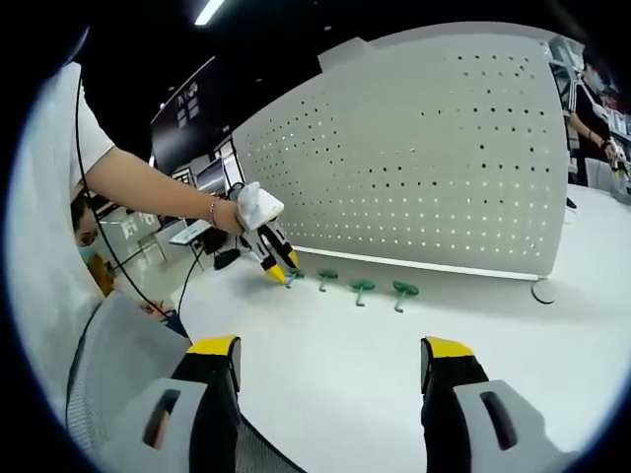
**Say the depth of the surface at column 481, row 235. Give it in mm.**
254 mm

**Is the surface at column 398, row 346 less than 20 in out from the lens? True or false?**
true

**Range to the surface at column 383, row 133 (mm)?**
279 mm

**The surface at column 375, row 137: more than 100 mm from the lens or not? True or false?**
true

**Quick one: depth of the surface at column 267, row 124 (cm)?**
40.8 cm

